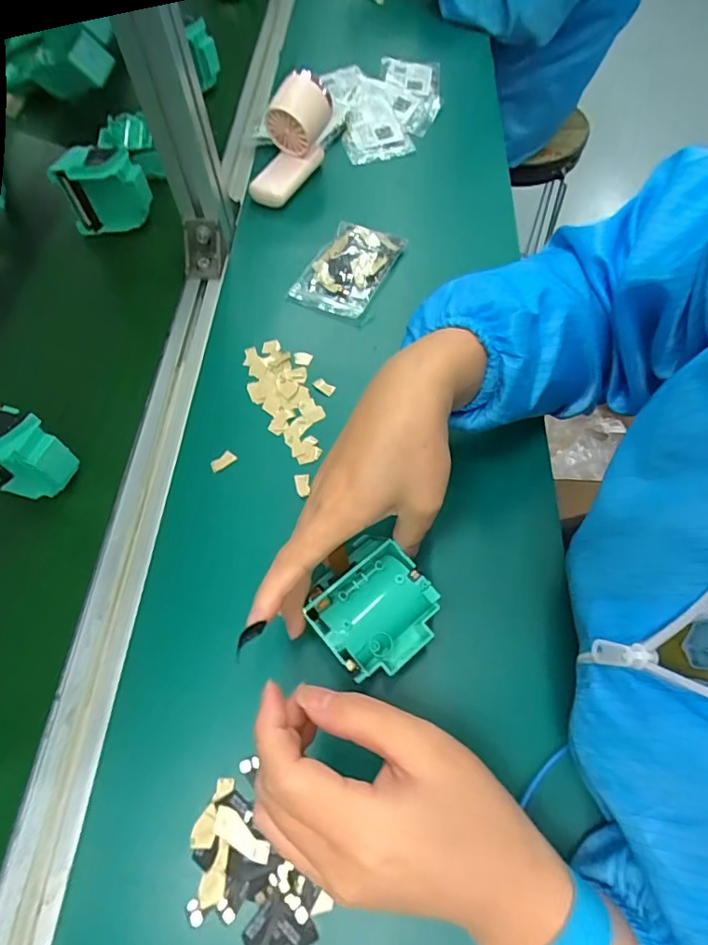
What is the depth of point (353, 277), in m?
0.496
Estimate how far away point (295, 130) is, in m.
0.509
